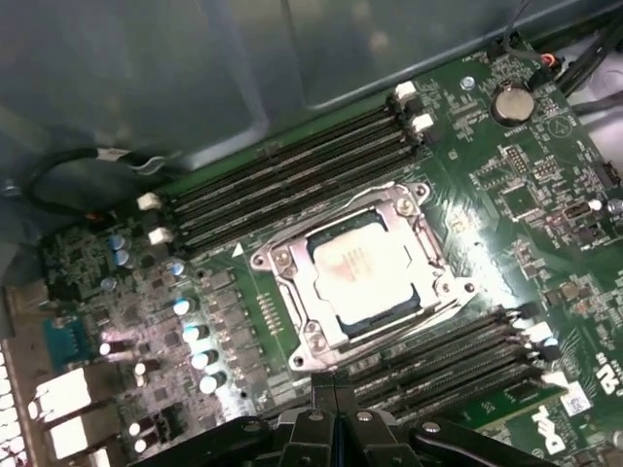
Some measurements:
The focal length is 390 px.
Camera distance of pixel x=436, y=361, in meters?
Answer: Close to 0.188 meters.
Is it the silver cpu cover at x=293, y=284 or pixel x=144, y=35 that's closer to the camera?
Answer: I'd say pixel x=144, y=35.
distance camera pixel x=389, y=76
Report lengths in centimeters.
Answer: Maybe 21.3 centimeters.
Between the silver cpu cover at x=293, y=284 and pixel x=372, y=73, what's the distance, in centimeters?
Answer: Close to 11.9 centimeters.
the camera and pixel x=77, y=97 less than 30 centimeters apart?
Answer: yes
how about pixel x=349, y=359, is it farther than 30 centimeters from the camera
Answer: no
